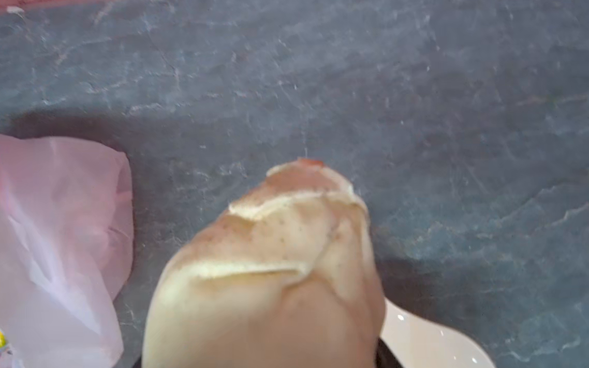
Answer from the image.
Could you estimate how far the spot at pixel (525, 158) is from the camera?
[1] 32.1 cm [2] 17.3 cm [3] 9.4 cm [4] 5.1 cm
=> [1] 32.1 cm
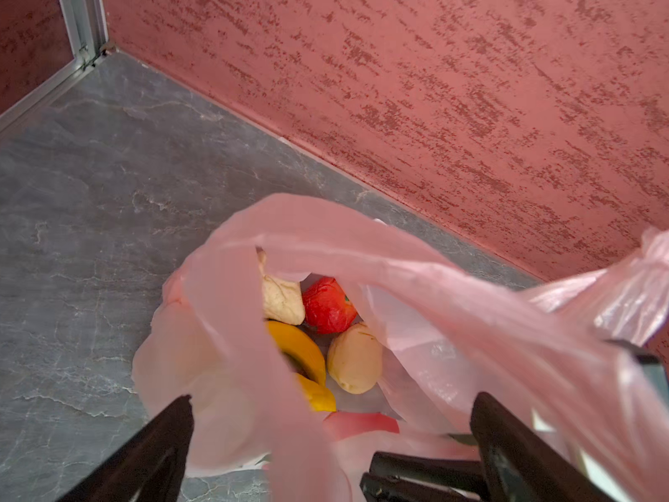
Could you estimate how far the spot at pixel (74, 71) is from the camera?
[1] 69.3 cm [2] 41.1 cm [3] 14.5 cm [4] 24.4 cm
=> [2] 41.1 cm
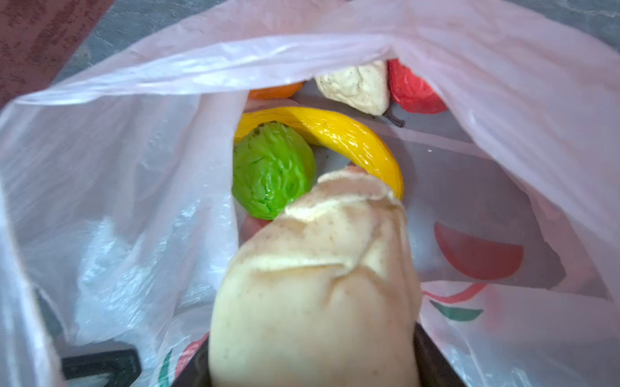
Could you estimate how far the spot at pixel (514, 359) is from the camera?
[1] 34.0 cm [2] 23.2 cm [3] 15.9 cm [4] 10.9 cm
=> [3] 15.9 cm
